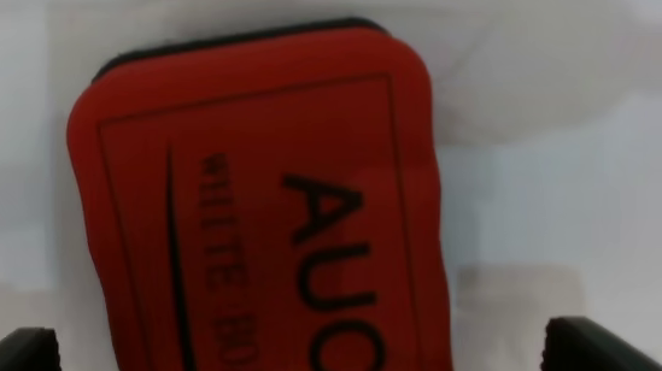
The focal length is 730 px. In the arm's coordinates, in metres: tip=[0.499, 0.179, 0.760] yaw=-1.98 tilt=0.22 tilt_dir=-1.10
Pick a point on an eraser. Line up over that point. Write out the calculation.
Eraser: at (264, 249)
Going straight down, the gripper lands at: (303, 346)
Gap right in the picture ≈ -0.007 m
Gap up in the picture ≈ 0.022 m
Picture right, in the arm's axes = (cos(yaw), sin(yaw)) = (cos(-1.98), sin(-1.98)) = (-0.398, -0.917)
Picture up, in the arm's axes = (-sin(yaw), cos(yaw)) = (0.917, -0.398)
Move = gap right × picture right + gap up × picture up = -0.007 × (-0.398, -0.917) + 0.022 × (0.917, -0.398) = (0.023, -0.002) m
New position = tip + move = (0.499, 0.179) + (0.023, -0.002) = (0.522, 0.177) m
Length of the move = √(0.023² + (-0.002)²) = 0.023 m
Lined up already (within 0.02 m)? 0.023 ≥ 0.02, so no
